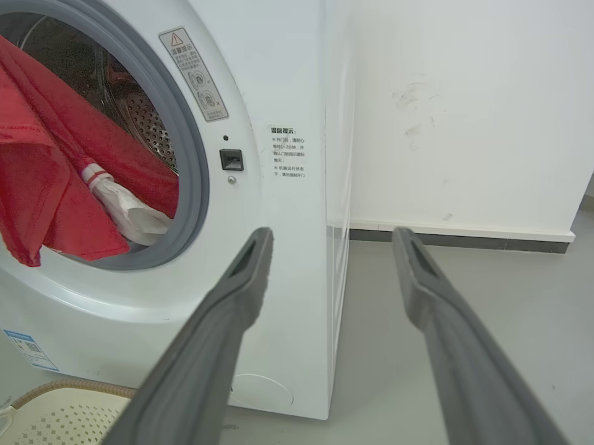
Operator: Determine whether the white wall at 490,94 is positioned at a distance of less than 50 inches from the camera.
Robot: Yes
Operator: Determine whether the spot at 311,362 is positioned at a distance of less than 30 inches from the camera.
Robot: Yes
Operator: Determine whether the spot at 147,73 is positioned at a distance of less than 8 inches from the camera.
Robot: No
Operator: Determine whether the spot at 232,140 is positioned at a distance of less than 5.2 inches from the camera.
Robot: No
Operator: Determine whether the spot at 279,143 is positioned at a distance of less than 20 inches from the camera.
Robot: Yes
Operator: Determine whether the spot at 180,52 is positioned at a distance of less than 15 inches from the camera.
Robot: Yes
